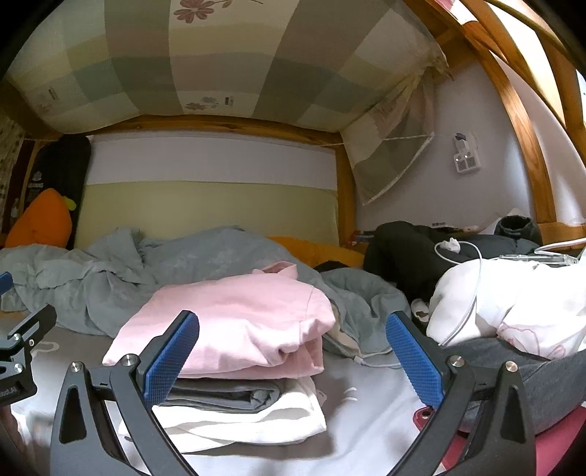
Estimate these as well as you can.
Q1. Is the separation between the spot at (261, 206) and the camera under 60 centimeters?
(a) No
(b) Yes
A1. a

